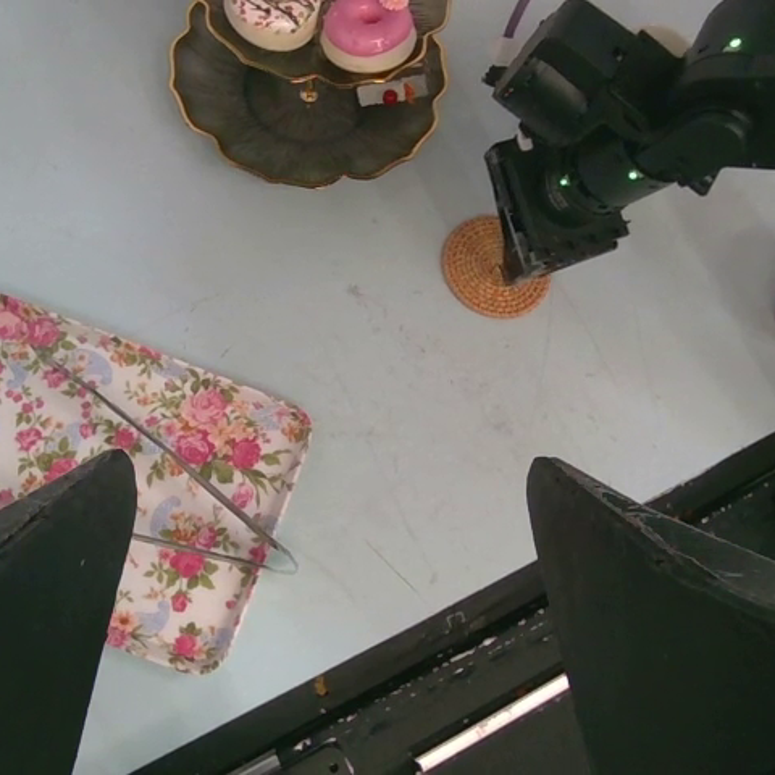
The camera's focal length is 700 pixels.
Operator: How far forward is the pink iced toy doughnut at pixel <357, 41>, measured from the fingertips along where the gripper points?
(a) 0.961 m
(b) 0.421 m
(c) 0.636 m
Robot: (b)
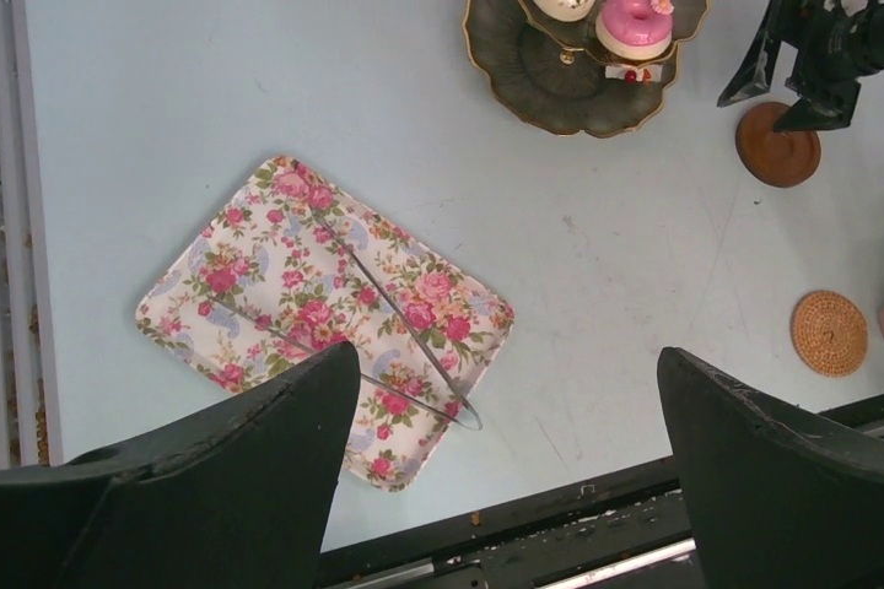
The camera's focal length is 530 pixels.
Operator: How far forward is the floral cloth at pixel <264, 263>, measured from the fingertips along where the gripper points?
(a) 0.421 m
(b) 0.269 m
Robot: (b)
